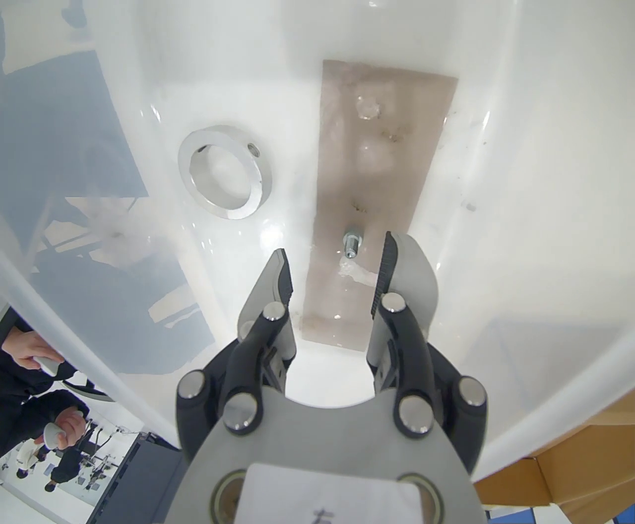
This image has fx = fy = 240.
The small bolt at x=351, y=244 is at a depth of 6.0 inches.
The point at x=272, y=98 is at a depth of 4.4 inches.
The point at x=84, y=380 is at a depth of 34.2 inches.
